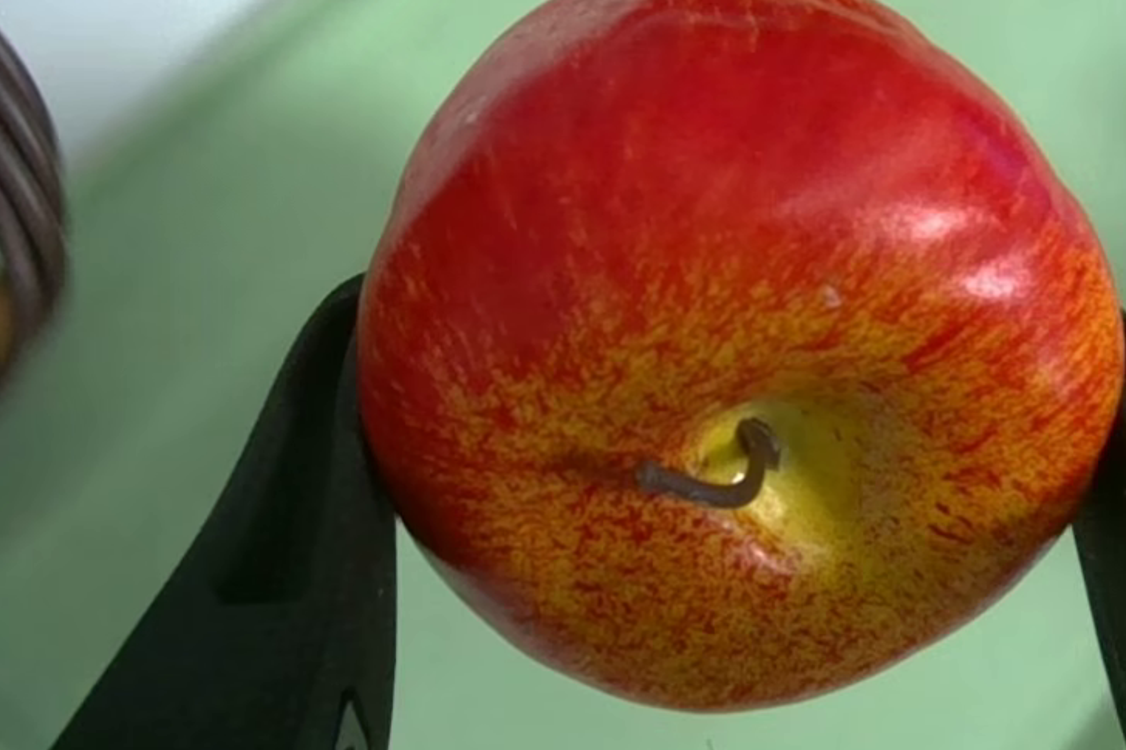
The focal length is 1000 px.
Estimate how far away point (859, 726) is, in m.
0.244
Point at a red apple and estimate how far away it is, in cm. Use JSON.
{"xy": [738, 319], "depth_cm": 7.8}
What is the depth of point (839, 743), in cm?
24.2
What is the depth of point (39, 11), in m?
0.191
